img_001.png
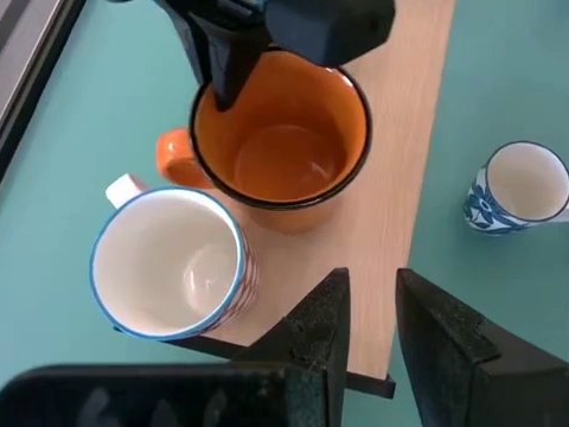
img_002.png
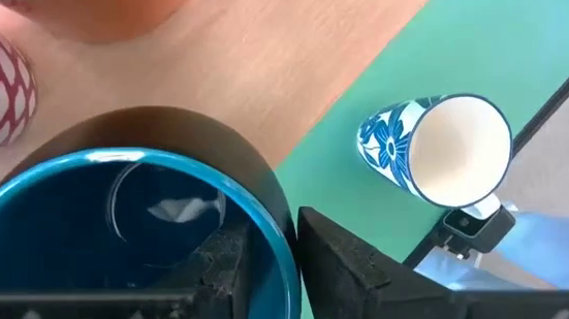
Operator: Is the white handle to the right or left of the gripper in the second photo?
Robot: Right.
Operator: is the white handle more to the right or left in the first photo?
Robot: Left.
